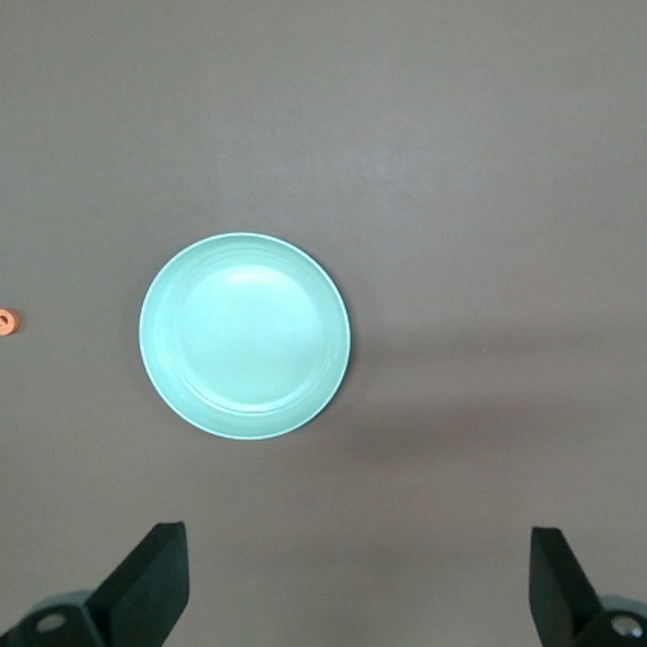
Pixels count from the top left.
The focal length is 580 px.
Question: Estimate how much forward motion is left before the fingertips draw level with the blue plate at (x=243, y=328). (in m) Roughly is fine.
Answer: About 0.41 meters along the axis.

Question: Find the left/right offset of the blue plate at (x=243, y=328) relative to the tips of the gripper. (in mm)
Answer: Best guess: 141 millimeters to the left.

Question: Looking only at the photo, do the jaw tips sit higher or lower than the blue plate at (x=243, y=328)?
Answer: The jaw tips are lower in the photo.

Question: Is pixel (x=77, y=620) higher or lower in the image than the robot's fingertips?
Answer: Pixel (x=77, y=620) is lower in the image.

